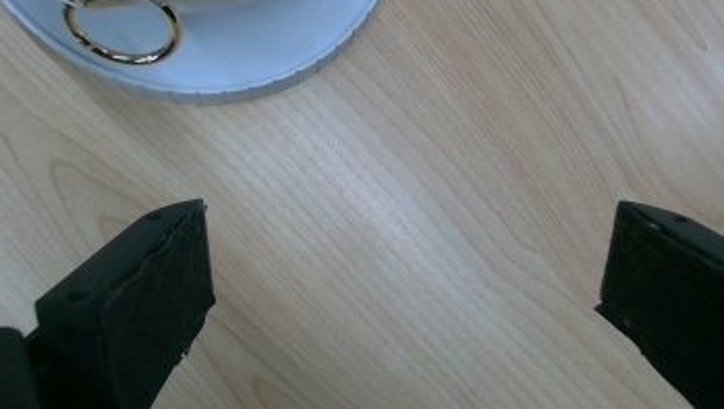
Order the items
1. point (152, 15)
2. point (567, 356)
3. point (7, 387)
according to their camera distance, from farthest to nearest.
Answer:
point (567, 356), point (152, 15), point (7, 387)

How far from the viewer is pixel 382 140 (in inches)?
7.92

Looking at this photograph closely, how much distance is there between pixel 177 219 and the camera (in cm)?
8.3

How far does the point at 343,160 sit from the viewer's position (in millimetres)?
197

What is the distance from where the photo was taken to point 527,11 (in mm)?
219

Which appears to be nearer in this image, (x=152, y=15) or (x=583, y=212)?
(x=152, y=15)

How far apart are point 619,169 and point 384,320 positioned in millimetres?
141

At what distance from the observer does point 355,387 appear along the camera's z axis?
0.637 ft

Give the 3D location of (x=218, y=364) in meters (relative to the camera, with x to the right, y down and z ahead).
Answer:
(-0.058, 0.064, 0.184)

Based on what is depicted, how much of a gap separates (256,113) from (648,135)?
0.197 meters

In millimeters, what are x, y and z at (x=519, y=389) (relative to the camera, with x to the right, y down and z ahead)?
(73, 85, 210)

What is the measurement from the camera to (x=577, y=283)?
0.716ft

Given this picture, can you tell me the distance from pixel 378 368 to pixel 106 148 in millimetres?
144

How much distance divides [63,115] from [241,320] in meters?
0.107

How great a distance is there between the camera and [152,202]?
18.1 cm

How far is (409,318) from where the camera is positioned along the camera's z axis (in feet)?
0.657

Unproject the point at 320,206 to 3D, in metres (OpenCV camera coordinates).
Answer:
(-0.018, 0.001, 0.194)

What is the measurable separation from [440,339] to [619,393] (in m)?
0.097

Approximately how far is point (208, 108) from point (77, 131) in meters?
0.050

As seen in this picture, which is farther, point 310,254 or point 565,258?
point 565,258

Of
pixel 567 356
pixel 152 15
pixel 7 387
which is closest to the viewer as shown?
pixel 7 387

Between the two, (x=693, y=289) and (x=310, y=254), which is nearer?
(x=693, y=289)

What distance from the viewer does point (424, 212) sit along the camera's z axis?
0.204 meters
